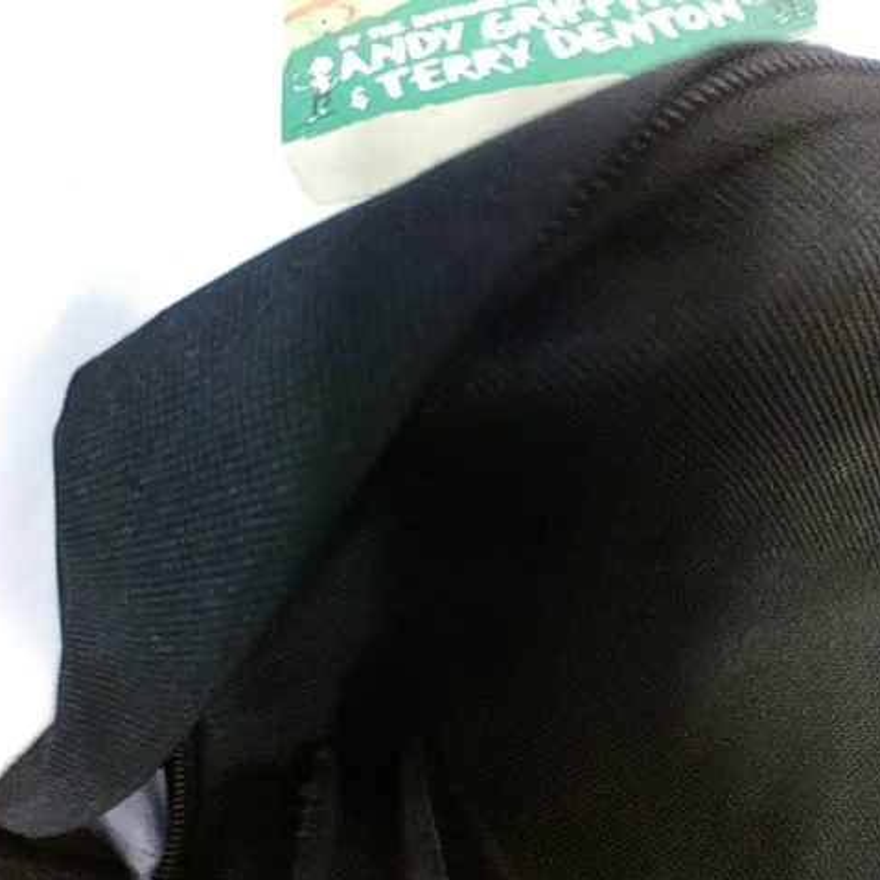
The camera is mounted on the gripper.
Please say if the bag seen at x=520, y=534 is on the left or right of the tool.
right
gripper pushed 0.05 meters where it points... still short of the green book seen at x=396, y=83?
yes
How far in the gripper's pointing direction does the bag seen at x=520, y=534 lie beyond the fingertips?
1.9 centimeters
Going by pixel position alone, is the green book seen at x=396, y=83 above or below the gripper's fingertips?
above
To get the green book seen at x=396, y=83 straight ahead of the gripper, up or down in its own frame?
up
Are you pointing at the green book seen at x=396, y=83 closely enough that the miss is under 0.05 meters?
no
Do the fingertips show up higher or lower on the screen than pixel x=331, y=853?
higher
